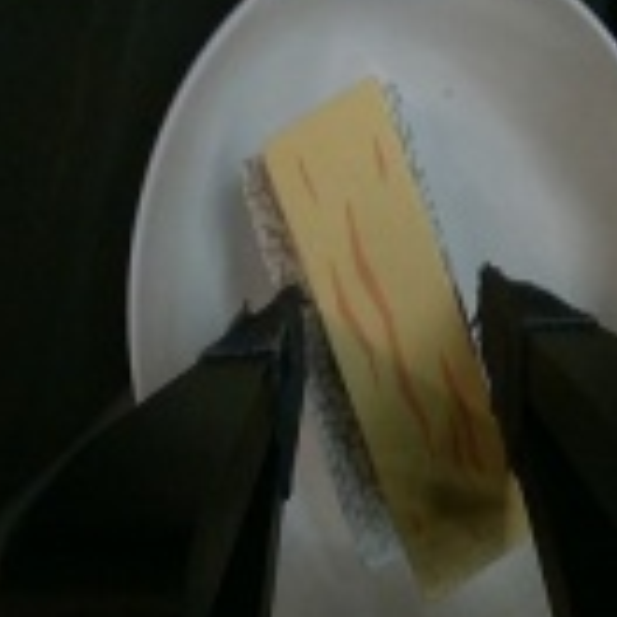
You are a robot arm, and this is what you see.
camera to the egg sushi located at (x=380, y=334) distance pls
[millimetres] I'd say 141 mm.
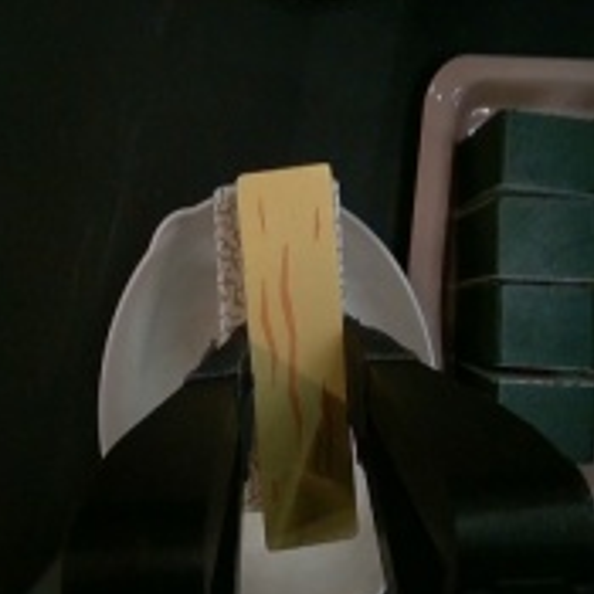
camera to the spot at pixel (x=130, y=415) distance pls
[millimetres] I'd say 187 mm.
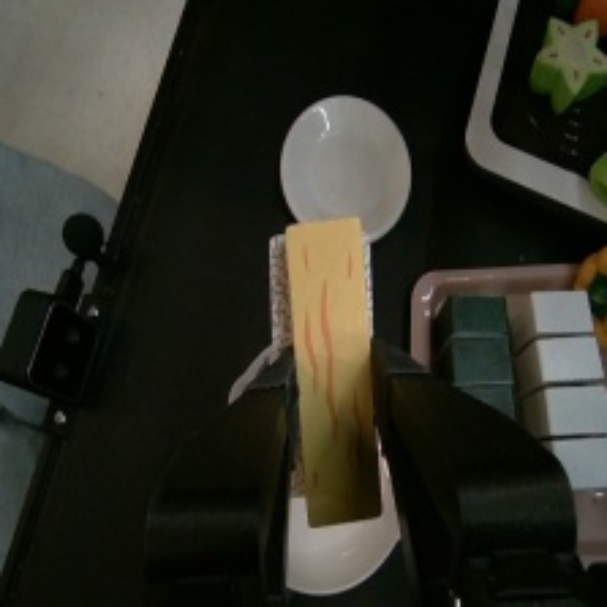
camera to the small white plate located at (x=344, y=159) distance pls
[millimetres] I'd say 332 mm.
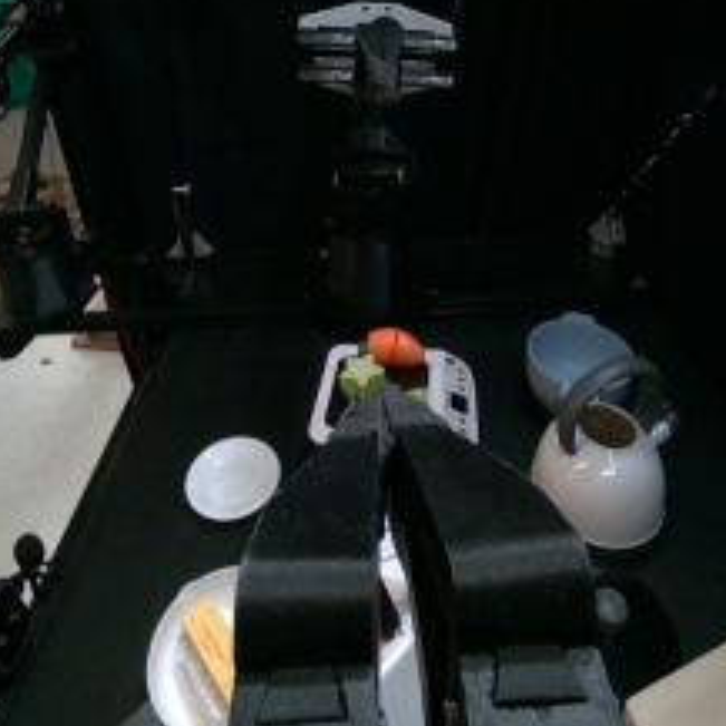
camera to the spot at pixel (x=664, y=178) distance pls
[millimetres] I'd say 796 mm.
